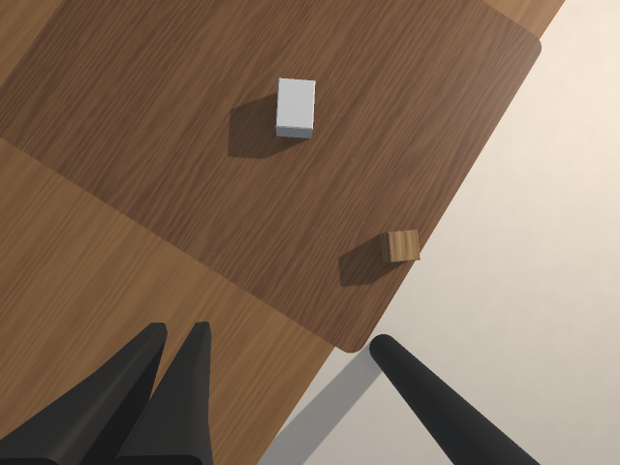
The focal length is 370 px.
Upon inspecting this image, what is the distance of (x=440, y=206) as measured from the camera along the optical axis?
373 millimetres

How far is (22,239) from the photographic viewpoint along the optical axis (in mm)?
350

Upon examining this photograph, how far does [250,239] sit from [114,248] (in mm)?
131

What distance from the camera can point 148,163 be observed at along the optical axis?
0.359 metres

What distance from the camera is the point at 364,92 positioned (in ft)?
1.228

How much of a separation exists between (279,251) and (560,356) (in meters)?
1.224

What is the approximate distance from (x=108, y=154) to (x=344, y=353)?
95.1 cm

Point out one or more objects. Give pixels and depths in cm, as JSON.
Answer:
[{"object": "block", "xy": [294, 108], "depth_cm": 34.0}]

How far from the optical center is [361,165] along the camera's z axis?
371mm

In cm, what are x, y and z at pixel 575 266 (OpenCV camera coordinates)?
(86.5, 11.2, 119.1)

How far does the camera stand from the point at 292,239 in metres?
0.363

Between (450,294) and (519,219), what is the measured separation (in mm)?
336

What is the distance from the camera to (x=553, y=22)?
122.5 centimetres

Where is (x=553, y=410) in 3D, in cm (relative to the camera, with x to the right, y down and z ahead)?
(77.6, 56.6, 116.5)

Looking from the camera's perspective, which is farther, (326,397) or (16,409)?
(326,397)

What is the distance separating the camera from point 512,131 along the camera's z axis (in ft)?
3.937

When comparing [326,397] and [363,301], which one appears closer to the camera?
[363,301]
